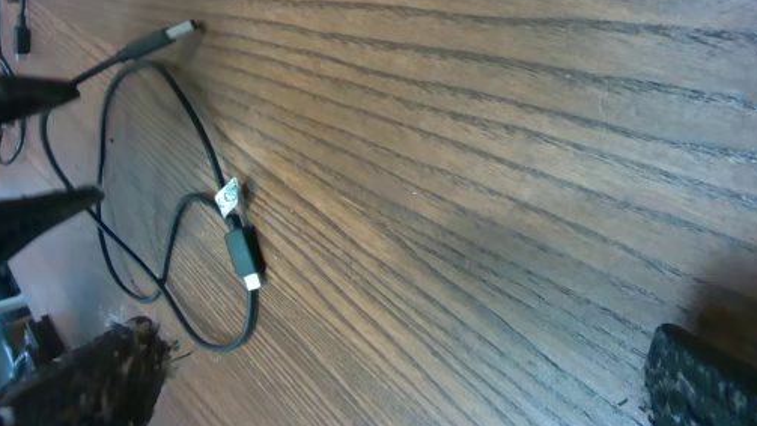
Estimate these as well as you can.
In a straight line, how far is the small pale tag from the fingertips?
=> approximately 14.4 cm
